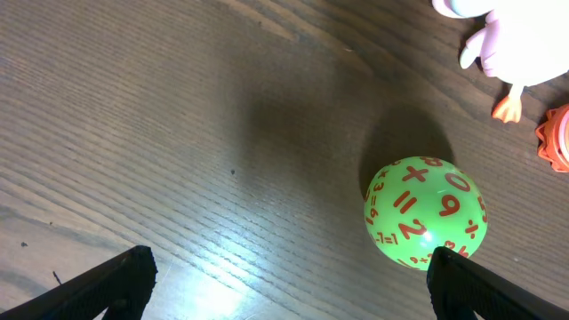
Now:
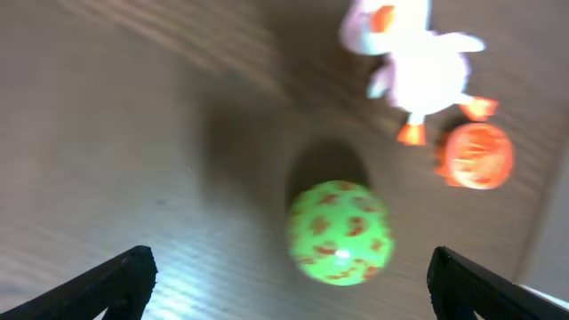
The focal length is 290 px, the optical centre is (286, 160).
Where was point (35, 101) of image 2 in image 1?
[123, 70]
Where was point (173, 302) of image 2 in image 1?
[241, 271]
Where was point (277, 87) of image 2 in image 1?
[355, 55]
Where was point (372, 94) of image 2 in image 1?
[465, 63]
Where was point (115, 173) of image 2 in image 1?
[191, 141]
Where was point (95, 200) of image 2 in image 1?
[173, 166]
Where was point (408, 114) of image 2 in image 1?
[507, 85]
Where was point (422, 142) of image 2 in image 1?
[522, 119]
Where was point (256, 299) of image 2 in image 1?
[324, 276]
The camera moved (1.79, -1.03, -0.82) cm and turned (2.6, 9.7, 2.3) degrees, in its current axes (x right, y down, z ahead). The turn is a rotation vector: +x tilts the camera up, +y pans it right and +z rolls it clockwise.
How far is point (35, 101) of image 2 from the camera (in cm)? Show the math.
Same point in image 1: (123, 70)
Lens distortion: small
Corrected for the turn = (123, 70) rotated by (-2.6, -9.7, -2.3) degrees = (50, 83)
Disparity in y = 83 - 101 = -18 px
Pixels from centre = 83 - 160 = -77 px
Depth = (focal length · move down - pixels from centre · move ahead) / disparity = (290 · (-1.03) - (-77) · (-0.82)) / (-18) = (-298.7 - 63.14) / (-18) = -361.84 / (-18) = 20.1 cm
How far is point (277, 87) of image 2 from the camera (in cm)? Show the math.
Same point in image 1: (355, 55)
Lens distortion: small
Corrected for the turn = (355, 55) rotated by (-2.6, -9.7, -2.3) degrees = (300, 70)
Disparity in x = 300 - 277 = 23 px
Pixels from centre = 300 - 286 = 14 px
Depth = (focal length · move right - pixels from centre · move ahead) / disparity = (290 · 1.79 - 14 · (-0.82)) / 23 = (519.1 - (-11.48)) / 23 = 530.58 / 23 = 23.1 cm
